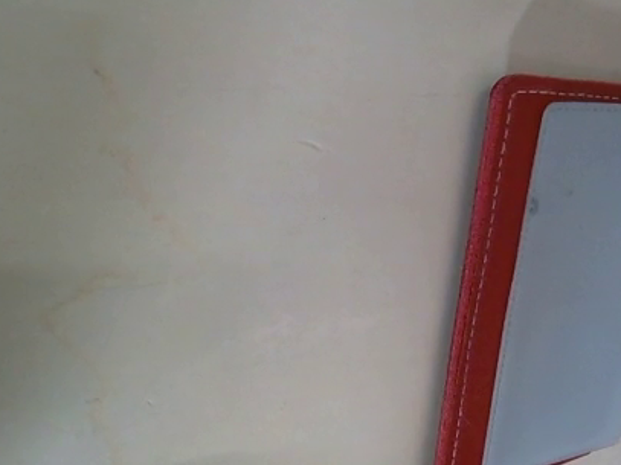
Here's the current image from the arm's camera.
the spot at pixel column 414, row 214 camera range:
4.8 inches
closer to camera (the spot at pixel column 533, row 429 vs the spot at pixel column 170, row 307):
the spot at pixel column 170, row 307
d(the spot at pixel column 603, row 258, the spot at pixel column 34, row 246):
4.8 inches
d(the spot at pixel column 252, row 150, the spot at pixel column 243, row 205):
0.4 inches
